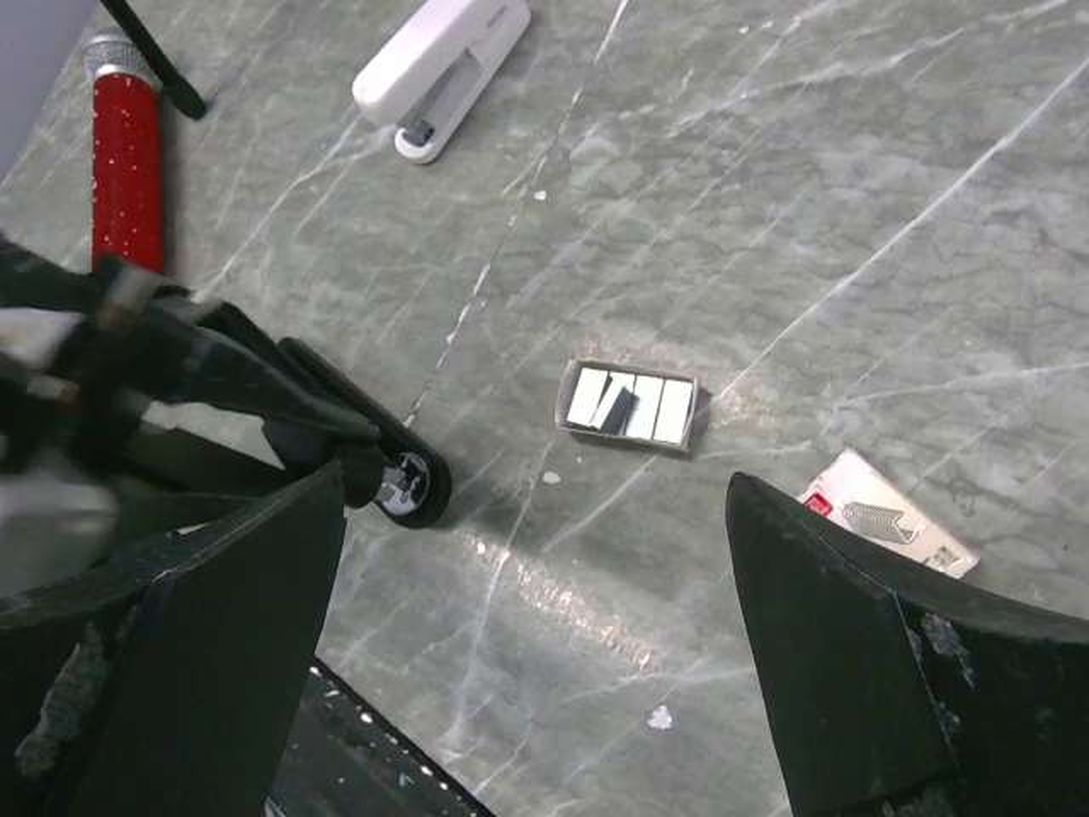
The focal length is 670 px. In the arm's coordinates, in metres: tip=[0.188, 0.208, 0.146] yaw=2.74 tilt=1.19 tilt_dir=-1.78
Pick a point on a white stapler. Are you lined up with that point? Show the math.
White stapler: pixel (429, 75)
Spot straight below the gripper: (693, 534)
Gap right in the picture ≈ -0.111 m
Gap up in the picture ≈ 0.228 m
Picture right, in the arm's axes = (cos(yaw), sin(yaw)) = (cos(2.74), sin(2.74)) = (-0.920, 0.391)
Picture up, in the arm's axes = (-sin(yaw), cos(yaw)) = (-0.391, -0.920)
Move = gap right · picture right + gap up · picture up = -0.111 · (-0.920, 0.391) + 0.228 · (-0.391, -0.920) = (0.013, -0.253) m
Goal = tip + move = (0.188, 0.208) + (0.013, -0.253) = (0.201, -0.045) m
Distance to move = √(0.013² + (-0.253)²) = 0.253 m
Lined up (within 0.02 m)? 0.253 ≥ 0.02, so no
